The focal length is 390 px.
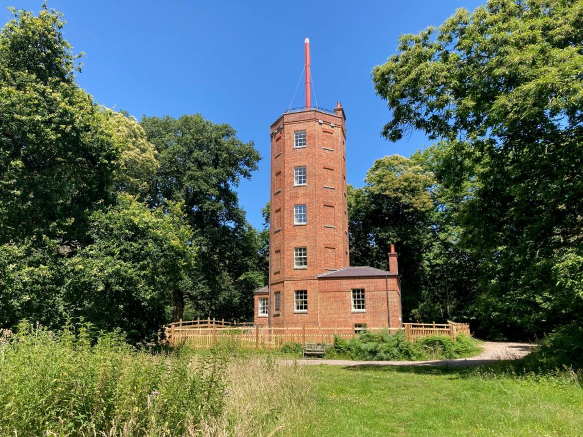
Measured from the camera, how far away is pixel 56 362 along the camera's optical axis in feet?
15.9

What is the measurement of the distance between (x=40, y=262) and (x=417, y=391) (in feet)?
44.7

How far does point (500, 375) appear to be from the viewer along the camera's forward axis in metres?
10.8

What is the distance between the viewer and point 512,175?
11898 millimetres

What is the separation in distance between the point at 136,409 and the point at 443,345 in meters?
18.0

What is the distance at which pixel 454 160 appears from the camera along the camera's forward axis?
13508 mm

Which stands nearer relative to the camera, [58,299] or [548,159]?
[548,159]

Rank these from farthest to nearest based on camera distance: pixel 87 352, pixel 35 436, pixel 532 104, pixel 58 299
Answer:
pixel 58 299, pixel 532 104, pixel 87 352, pixel 35 436

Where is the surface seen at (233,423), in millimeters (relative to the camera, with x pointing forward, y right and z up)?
(5312, -783, -2780)

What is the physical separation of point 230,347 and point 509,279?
9.16 metres

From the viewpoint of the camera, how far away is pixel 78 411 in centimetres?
449

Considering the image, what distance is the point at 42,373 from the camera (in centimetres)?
461

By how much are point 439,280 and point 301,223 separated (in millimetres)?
17535

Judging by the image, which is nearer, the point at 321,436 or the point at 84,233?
the point at 321,436

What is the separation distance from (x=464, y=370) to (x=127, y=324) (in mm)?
13040

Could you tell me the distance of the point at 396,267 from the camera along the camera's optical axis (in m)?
28.3

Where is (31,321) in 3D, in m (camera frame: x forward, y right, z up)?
(13.68, -9.06, -3.58)

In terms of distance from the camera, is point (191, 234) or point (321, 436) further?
point (191, 234)

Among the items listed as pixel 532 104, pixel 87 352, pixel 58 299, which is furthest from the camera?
pixel 58 299

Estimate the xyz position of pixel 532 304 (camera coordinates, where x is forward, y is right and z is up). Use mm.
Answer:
(12422, 7636, -2714)

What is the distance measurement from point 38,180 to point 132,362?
1275cm

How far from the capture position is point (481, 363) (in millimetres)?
15188

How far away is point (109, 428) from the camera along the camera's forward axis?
470 centimetres
